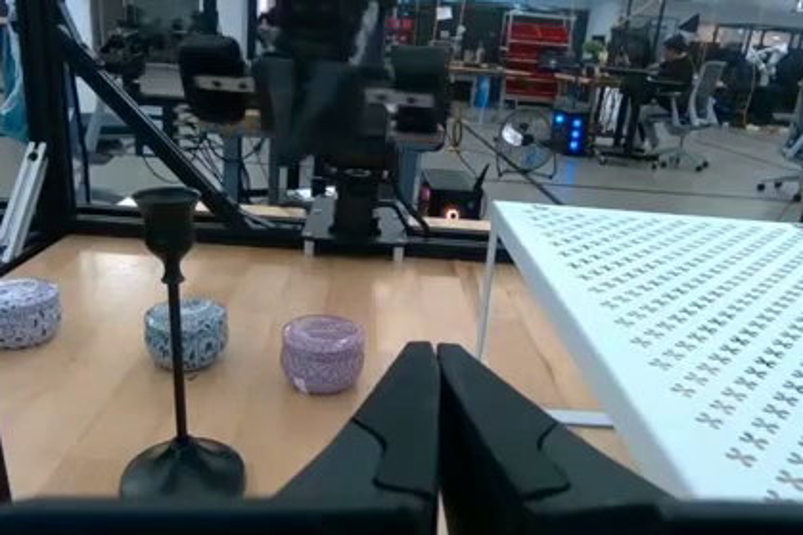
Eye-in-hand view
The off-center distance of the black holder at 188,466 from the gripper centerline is 4.6 inches left.
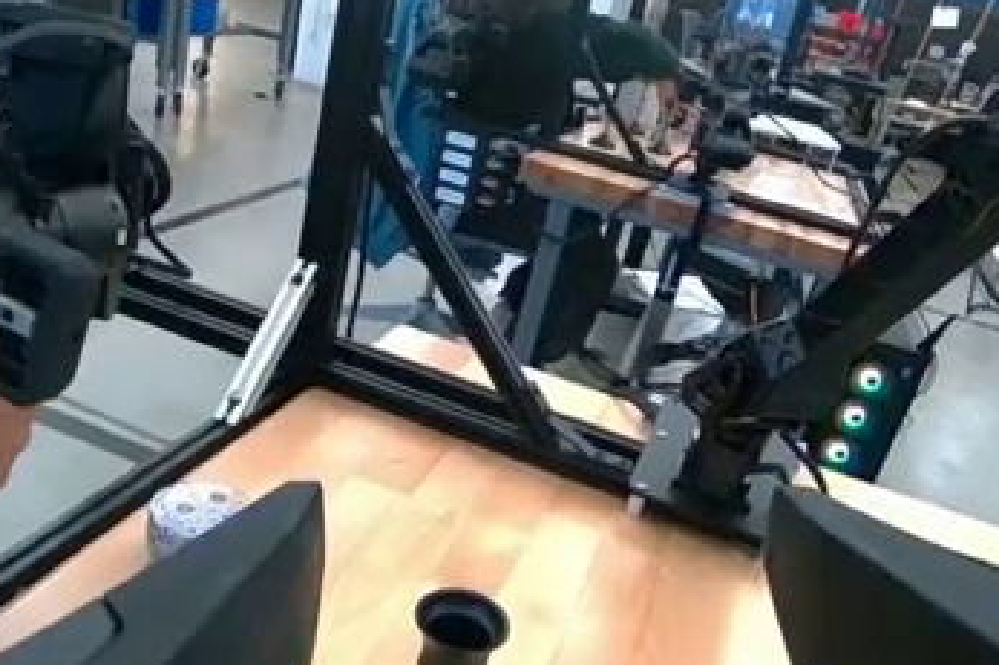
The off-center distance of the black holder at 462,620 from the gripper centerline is 0.5 inches left.
